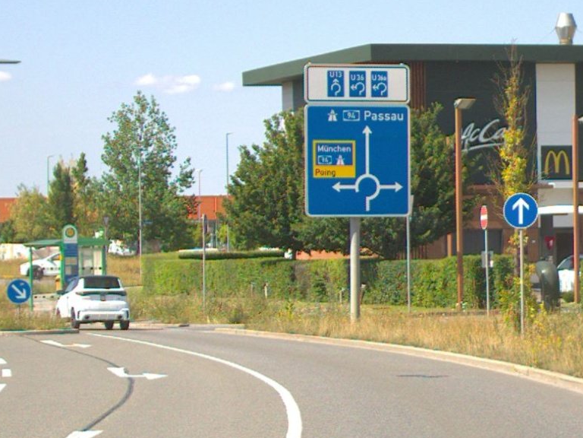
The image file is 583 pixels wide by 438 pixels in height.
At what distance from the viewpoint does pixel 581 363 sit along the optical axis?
3543 centimetres

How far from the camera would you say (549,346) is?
127 feet

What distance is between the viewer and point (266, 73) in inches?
2378

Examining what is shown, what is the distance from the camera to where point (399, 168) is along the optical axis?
60847 millimetres

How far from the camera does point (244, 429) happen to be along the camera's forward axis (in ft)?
78.4
